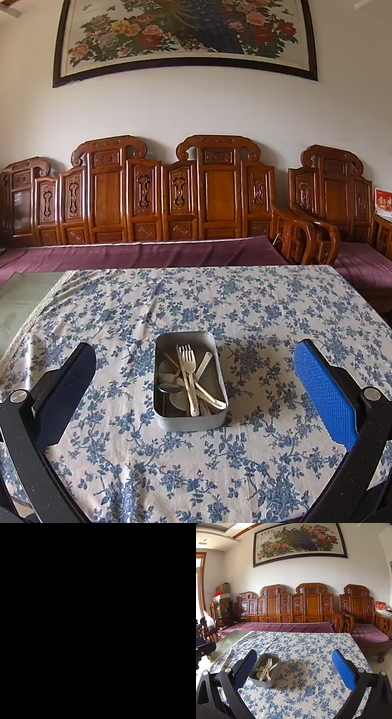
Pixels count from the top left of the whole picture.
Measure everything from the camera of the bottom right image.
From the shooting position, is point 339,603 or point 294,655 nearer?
point 294,655

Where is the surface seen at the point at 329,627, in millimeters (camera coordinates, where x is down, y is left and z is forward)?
(83, -496, 1238)

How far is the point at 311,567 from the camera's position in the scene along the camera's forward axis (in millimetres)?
1396

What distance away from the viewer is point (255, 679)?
331 mm

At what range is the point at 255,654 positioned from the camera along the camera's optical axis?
0.101m

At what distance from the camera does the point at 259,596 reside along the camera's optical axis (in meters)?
1.708

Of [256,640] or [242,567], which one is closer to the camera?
[256,640]

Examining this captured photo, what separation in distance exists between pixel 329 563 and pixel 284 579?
86.4cm

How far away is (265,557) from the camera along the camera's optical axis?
1474mm

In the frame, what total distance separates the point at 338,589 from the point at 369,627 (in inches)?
32.02

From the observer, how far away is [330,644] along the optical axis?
669mm

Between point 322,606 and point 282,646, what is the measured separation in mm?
1019

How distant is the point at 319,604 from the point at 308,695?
134.0 centimetres

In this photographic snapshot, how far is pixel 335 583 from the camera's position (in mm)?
1372

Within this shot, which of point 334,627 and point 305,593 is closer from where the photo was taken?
point 334,627

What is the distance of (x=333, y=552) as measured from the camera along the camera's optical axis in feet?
3.876

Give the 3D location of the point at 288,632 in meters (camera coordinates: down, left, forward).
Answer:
(0.118, 0.052, 0.925)
